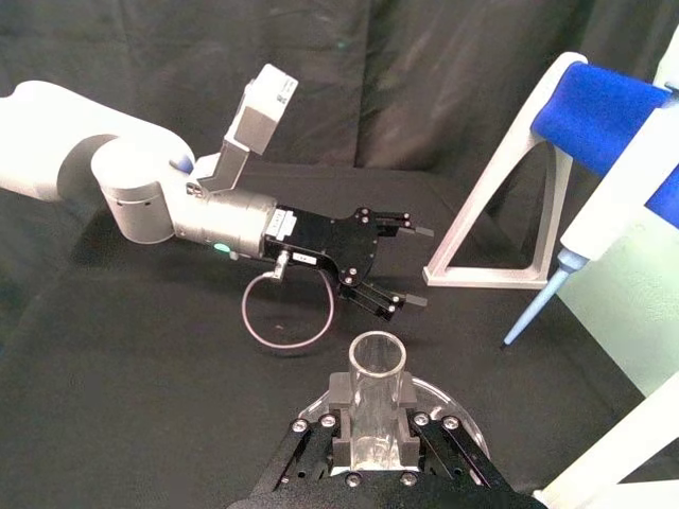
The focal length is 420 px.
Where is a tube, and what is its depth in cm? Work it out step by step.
Position in the image: (376, 352)
Edges: (351, 400), (398, 400)
Apparent size = 398 − 351 = 47 px
True size ≈ 1.6 cm
Depth = focal length × true size / apparent size = 420 × 1.6 / 47 = 14.3 cm
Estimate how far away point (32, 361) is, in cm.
36.2
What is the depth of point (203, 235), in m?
0.36
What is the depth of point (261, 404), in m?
0.35
